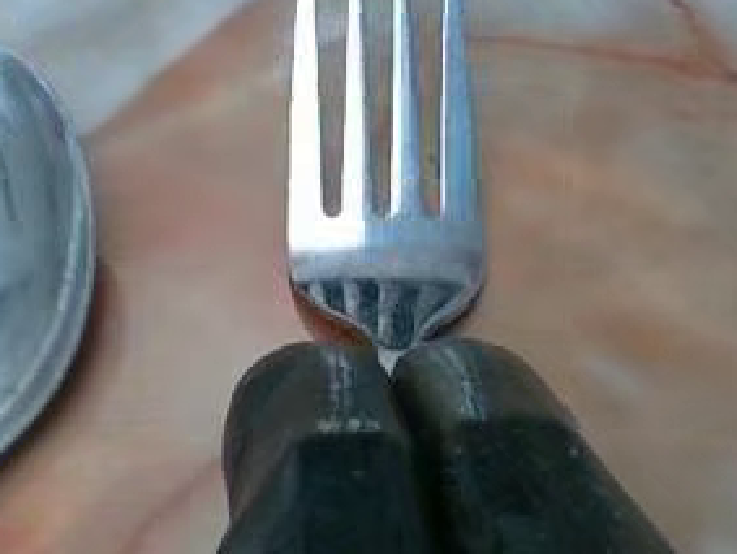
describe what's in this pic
A close-up of two dark gripper fingers closed around a shiny metal fork above a marbled pinkish-tan surface, with the edge of a round grey object at the left.
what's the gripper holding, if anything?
a metal fork
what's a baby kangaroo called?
a joey
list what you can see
There's a metal fork, two dark gripper fingers, part of a round grey object and a marbled pinkish-tan surface.
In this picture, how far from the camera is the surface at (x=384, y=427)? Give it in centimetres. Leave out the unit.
8.8
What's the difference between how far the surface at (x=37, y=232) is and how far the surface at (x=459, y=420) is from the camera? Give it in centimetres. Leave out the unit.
2.7
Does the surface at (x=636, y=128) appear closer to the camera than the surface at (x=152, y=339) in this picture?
No.
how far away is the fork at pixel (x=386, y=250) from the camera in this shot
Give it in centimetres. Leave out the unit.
13.3
